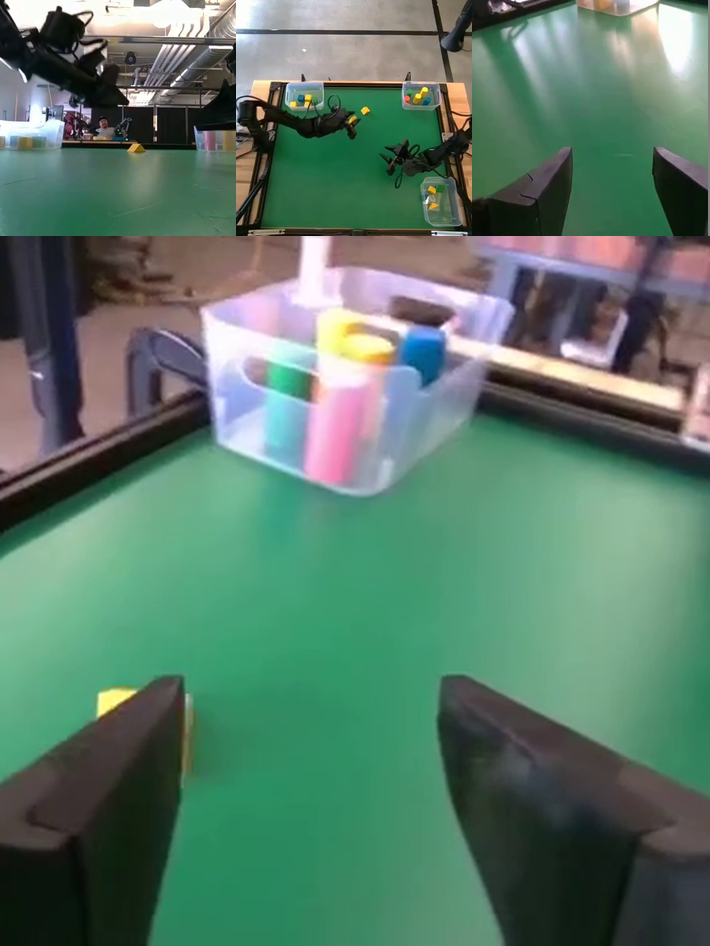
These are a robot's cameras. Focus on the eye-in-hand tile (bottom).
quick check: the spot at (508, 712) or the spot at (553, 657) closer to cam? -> Closer: the spot at (508, 712)
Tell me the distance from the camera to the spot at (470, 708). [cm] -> Maybe 9.6 cm.
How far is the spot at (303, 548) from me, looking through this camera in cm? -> Depth: 33.7 cm.
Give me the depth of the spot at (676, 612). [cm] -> Depth: 34.1 cm.
